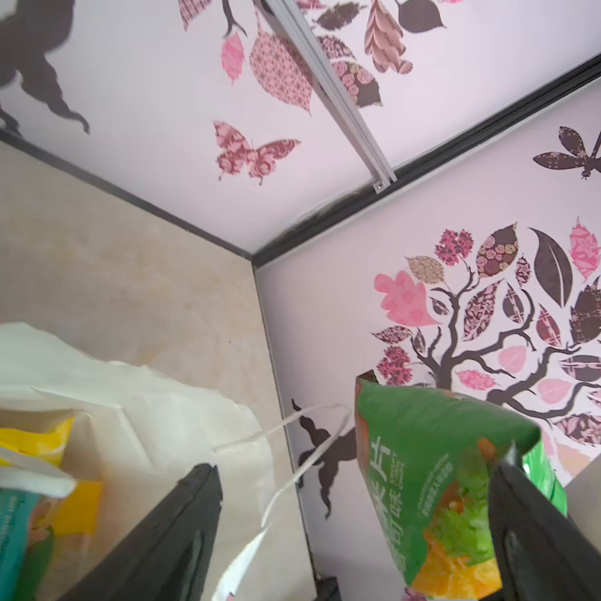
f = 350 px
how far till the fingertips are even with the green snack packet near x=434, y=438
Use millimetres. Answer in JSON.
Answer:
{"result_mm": 38}
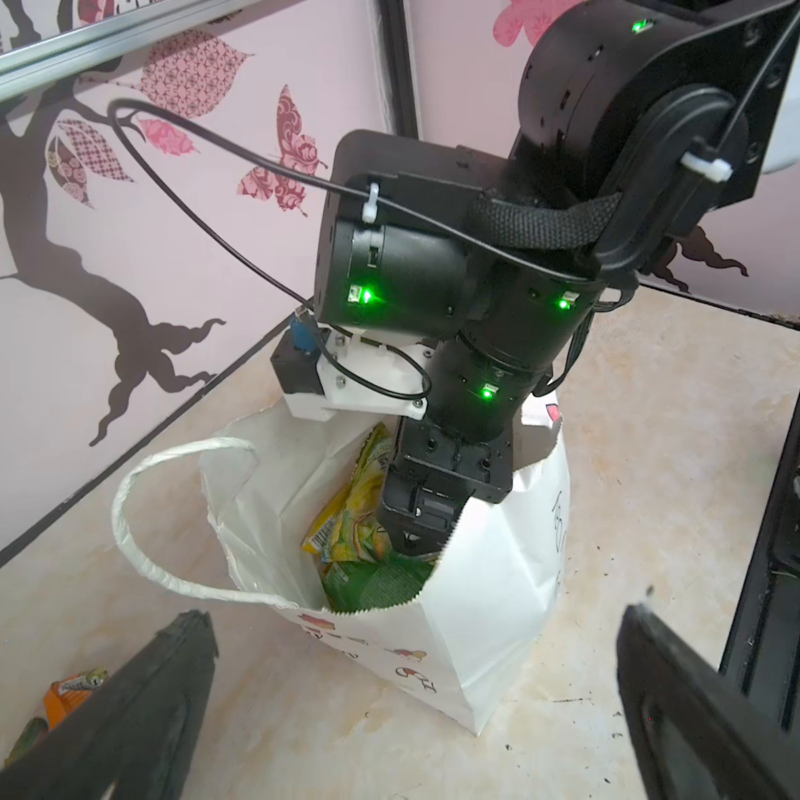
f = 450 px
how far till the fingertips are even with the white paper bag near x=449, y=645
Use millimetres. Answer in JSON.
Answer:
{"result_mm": 94}
